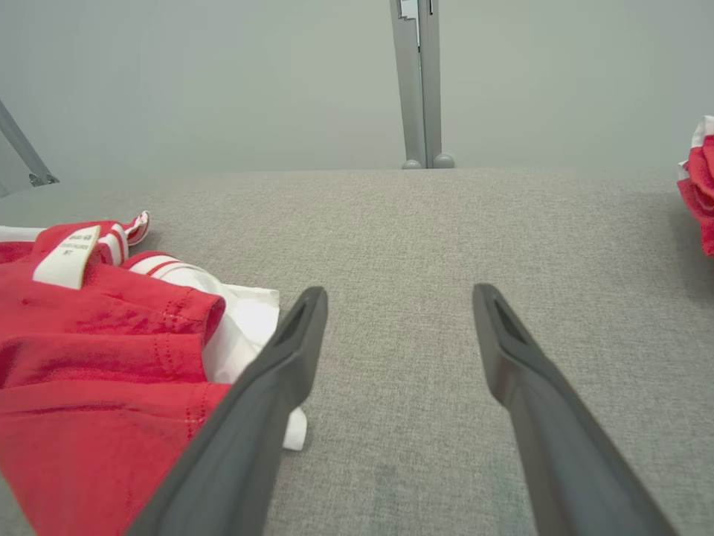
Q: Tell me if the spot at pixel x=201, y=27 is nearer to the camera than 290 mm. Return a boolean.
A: false
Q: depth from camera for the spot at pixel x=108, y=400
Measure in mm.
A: 149
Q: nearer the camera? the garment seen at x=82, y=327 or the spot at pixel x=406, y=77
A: garment seen at x=82, y=327
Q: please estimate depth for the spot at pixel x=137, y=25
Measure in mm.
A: 648
